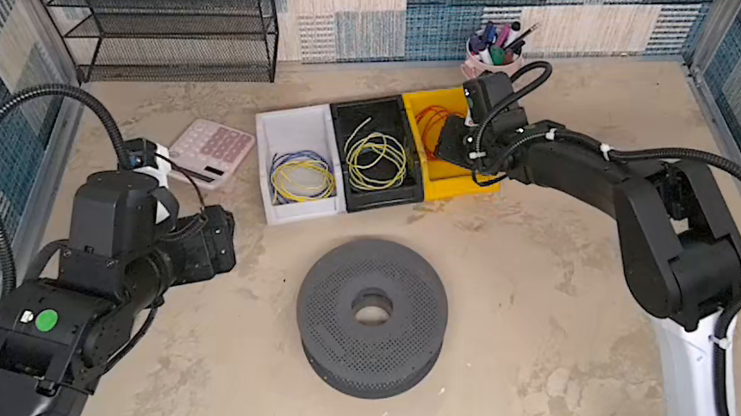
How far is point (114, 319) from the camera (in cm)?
48.3
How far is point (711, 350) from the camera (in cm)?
60.1
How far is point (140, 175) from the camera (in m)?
0.56
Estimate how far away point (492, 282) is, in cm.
95.3
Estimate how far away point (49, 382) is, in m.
0.44
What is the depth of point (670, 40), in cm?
125.7
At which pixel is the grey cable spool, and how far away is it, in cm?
(364, 362), 80.9 cm
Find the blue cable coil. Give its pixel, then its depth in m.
(309, 176), 1.016 m
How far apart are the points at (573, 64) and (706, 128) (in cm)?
26.1
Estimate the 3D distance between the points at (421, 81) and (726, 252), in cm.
68.5
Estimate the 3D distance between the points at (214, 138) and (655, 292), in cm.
74.4
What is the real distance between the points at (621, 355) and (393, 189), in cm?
39.5
